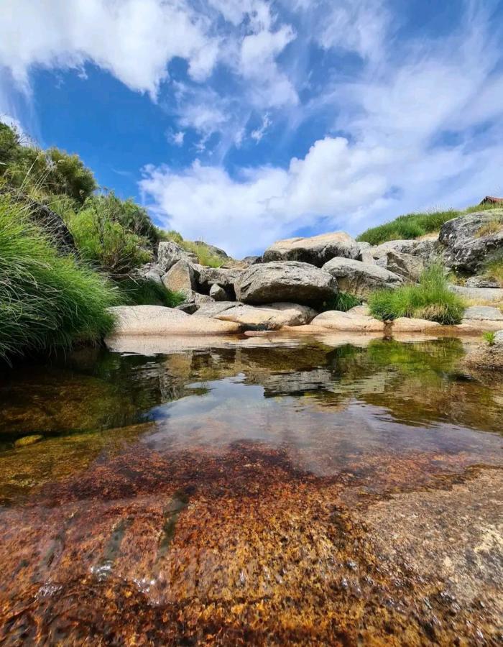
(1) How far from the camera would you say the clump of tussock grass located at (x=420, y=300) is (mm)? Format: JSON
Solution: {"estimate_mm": 4982}
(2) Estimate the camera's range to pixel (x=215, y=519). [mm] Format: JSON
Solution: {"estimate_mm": 1280}
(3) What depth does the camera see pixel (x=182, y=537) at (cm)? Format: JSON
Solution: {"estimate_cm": 124.7}
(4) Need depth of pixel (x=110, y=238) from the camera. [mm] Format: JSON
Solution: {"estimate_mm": 4779}
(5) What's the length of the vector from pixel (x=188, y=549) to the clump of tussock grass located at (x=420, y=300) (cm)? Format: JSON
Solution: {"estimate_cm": 457.9}
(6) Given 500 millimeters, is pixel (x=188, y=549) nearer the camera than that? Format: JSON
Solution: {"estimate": false}
